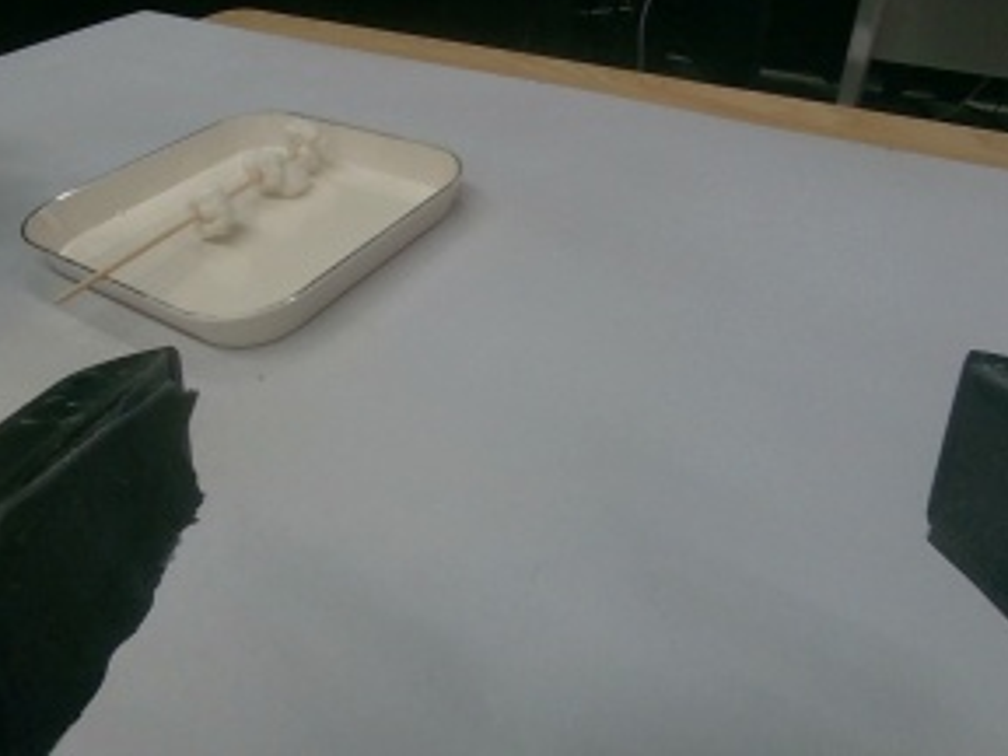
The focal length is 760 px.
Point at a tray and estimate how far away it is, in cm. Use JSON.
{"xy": [250, 330], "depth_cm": 26.5}
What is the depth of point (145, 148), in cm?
41.9
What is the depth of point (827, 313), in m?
0.275
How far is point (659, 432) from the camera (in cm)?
23.3
